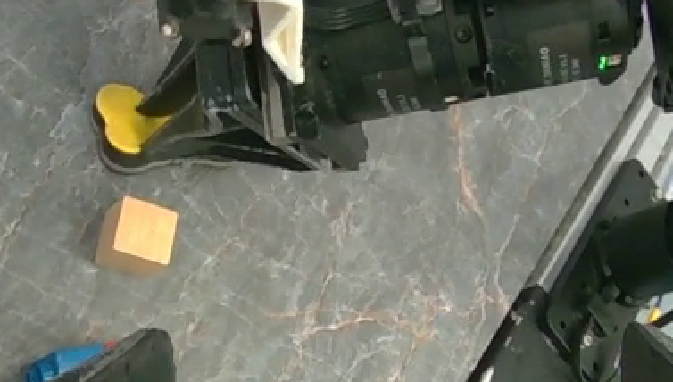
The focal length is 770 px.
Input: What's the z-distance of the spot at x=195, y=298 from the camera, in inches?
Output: Around 14.5 inches.
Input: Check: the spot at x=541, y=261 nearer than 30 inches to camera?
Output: yes
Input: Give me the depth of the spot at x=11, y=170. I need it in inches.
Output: Looks like 13.4 inches.
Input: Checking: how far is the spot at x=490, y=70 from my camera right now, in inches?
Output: I'd say 10.4 inches.
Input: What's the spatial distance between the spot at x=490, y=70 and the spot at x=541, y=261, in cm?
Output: roughly 28.5 centimeters
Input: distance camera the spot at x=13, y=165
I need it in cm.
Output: The depth is 34.2 centimeters.
